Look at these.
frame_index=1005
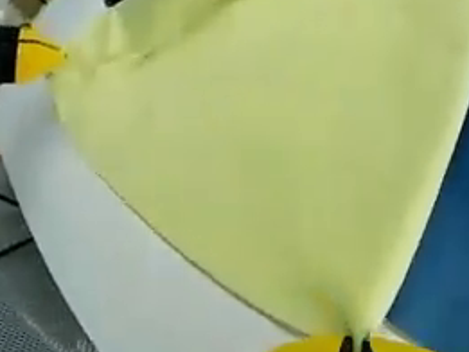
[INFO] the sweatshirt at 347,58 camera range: 183 mm.
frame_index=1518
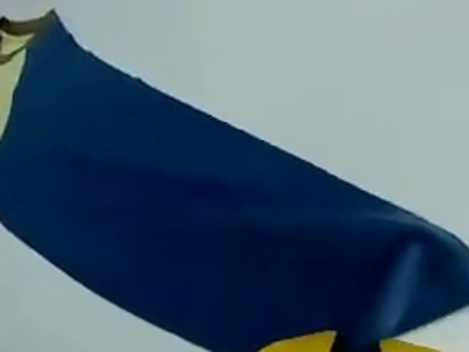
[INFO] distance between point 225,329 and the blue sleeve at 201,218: 50 mm.
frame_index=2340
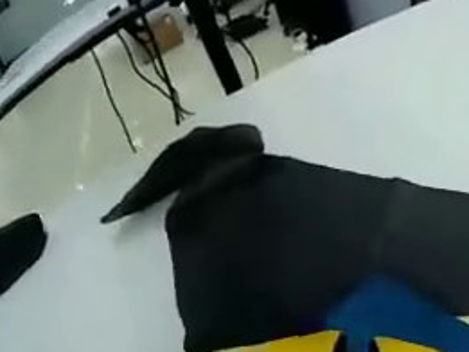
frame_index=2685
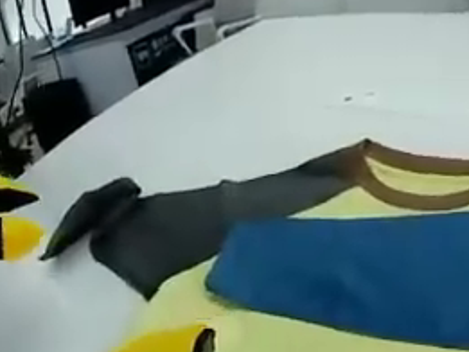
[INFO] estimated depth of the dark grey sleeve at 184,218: 348 mm.
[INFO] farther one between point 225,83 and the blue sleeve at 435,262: Point 225,83.
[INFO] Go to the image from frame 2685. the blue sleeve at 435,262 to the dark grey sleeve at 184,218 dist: 219 mm.
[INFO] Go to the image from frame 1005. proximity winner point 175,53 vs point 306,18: Point 306,18.
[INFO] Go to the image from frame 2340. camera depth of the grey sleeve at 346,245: 183 mm.
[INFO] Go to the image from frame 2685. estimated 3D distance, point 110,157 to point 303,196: 315 mm.
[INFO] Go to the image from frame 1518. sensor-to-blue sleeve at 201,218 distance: 167 mm.
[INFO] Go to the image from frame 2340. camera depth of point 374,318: 146 mm.
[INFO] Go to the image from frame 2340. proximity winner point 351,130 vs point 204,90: Point 351,130.
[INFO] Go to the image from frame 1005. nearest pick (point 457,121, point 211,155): Point 457,121.
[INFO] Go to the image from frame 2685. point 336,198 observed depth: 309 mm.
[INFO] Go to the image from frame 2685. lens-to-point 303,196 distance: 323 mm.
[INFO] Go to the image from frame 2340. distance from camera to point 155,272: 236 mm.
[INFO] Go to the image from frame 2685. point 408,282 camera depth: 218 mm.
